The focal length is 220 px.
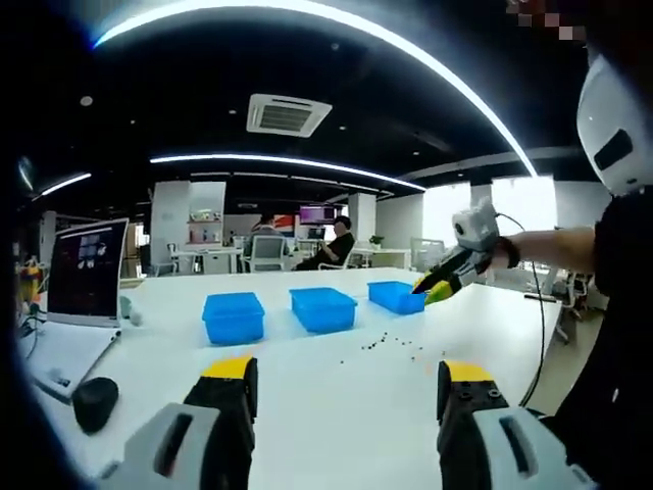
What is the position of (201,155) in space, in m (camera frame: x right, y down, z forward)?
(-2.434, -1.880, 2.807)

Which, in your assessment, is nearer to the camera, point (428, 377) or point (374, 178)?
point (428, 377)

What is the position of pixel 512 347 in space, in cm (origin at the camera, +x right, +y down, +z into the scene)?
(33.7, 16.5, 29.8)

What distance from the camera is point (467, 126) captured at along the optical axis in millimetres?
2058

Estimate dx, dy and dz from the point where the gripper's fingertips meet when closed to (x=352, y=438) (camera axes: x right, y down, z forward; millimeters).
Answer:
(14, 121, 35)

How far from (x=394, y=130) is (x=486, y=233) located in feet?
9.674

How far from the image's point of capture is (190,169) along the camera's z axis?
3.471 m

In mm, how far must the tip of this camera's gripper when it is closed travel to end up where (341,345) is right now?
259

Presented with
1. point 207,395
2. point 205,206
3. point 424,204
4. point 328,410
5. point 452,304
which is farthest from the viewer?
point 424,204

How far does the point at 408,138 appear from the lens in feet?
8.907

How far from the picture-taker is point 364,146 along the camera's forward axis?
123.05 inches

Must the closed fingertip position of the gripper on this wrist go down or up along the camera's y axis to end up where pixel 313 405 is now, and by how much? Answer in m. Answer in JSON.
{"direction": "down", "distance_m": 0.114}

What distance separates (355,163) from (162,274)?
375.3cm

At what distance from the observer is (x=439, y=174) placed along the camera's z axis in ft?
12.572

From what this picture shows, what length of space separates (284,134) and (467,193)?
363.6 centimetres

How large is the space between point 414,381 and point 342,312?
0.222 m

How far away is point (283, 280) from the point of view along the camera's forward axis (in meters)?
0.944

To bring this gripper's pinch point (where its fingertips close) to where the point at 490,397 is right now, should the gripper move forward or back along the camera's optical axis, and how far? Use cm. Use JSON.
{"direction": "back", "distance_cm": 6.5}

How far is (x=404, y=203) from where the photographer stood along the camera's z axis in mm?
4767

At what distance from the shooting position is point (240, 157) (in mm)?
3136

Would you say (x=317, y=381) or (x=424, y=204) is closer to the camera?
(x=317, y=381)

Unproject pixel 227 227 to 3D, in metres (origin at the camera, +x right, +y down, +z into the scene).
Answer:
(-2.665, -0.852, 4.461)

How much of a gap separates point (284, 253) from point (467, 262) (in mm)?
2743

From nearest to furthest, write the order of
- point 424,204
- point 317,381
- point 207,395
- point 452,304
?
1. point 207,395
2. point 317,381
3. point 452,304
4. point 424,204

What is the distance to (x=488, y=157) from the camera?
106.29 inches

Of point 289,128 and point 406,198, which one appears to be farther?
point 406,198

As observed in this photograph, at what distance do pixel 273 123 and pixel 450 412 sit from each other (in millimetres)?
2932
